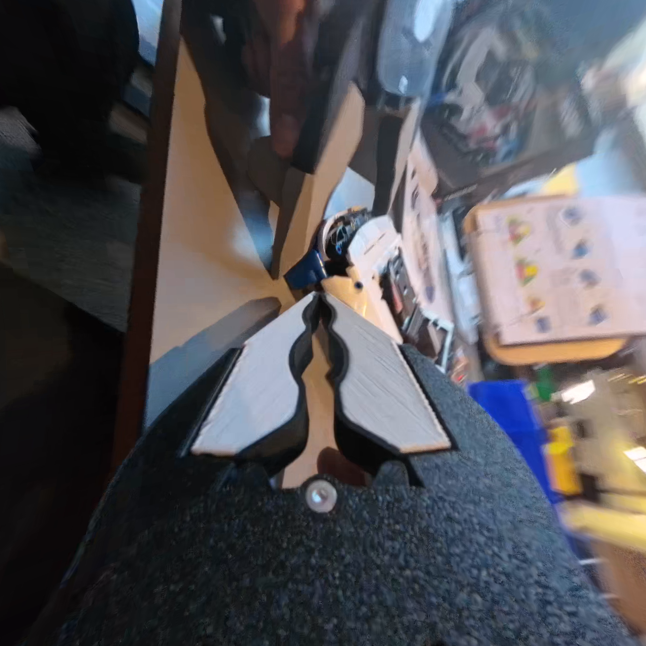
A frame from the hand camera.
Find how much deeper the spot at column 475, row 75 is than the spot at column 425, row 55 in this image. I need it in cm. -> 40.7 cm
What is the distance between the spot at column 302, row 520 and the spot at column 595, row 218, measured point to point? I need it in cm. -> 77.1 cm
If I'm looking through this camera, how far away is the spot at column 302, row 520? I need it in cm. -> 4.8 cm
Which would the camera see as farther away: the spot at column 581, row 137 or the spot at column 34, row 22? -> the spot at column 581, row 137
